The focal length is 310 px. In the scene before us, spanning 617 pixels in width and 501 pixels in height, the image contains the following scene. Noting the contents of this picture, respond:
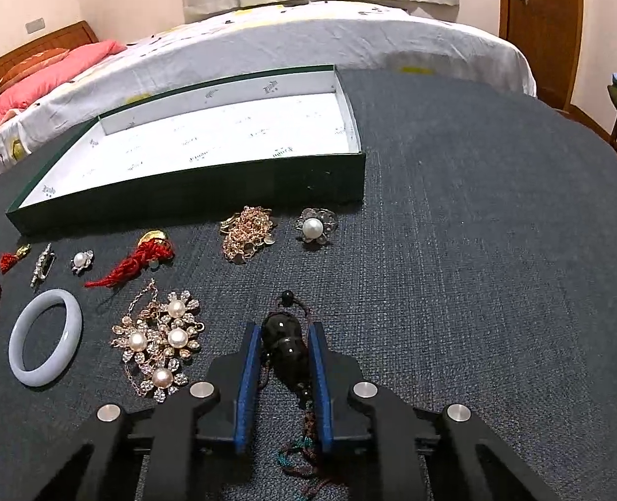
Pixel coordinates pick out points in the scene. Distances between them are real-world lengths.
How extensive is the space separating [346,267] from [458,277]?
60mm

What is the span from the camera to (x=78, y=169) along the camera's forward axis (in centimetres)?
28.6

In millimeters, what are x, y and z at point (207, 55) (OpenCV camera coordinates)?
(-191, -388, 490)

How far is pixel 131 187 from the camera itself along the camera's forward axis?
0.174 meters

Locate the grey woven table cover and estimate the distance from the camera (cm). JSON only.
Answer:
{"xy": [483, 259], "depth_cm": 15.2}

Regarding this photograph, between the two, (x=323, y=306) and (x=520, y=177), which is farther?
(x=520, y=177)

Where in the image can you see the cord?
(303,462)

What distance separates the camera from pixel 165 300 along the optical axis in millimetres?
150

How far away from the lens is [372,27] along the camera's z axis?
0.439m

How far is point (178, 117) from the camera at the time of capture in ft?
1.085

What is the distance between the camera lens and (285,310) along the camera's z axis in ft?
0.467

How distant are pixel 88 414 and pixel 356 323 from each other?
0.459ft

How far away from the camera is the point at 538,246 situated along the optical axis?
0.505ft

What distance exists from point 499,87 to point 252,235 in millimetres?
497

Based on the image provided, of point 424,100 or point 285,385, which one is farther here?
point 424,100

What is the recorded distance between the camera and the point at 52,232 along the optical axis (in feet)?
0.679

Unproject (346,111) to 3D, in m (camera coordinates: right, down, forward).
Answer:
(0.033, -0.116, 0.236)

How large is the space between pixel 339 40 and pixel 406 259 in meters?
0.493
